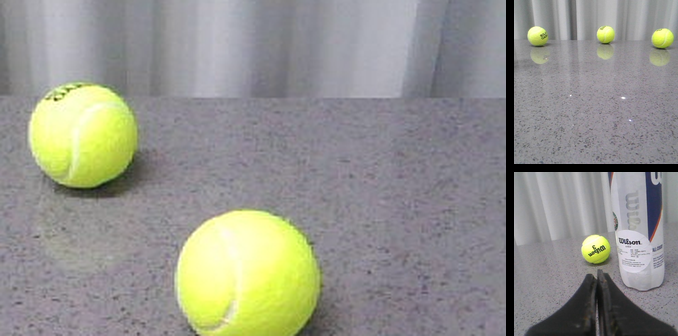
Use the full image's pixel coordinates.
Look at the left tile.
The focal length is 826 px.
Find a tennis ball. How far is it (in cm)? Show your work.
Pixel: (246, 277)
Edges: (180, 304), (316, 259)
Apparent size = sqrt((316 - 180)^2 + (304 - 259)^2) = 143 px
Physical size: about 6.6 cm
Depth = focal length * physical size / apparent size = 826 * 6.6 / 143 = 38.1 cm
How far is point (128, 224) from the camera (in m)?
0.504
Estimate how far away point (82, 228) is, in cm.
50.0
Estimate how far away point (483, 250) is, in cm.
47.7
